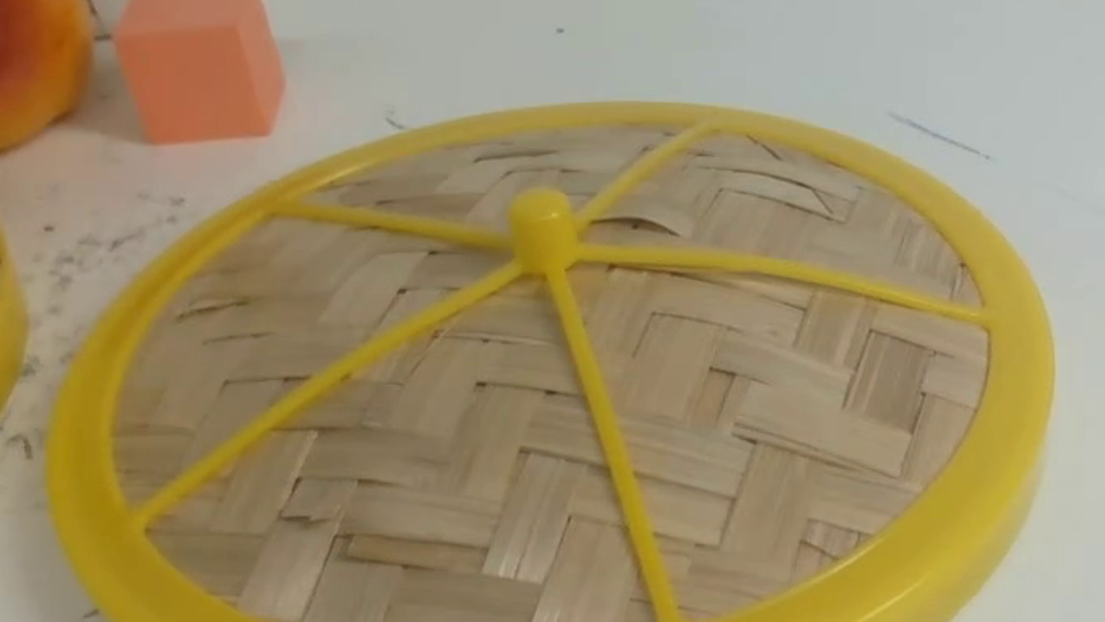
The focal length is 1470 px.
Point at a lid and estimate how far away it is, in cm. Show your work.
Position in the image: (552, 431)
Edge pixels: (52, 512), (1053, 376)
Size in the image = sqrt((1053 - 52)**2 + (512 - 376)**2) = 1010 px
Physical size ~ 21.4 cm
Distance = focal length * physical size / size in the image = 1470 * 21.4 / 1010 = 31.1 cm
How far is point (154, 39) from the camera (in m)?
0.42
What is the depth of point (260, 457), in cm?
30.5
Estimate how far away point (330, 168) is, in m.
0.39
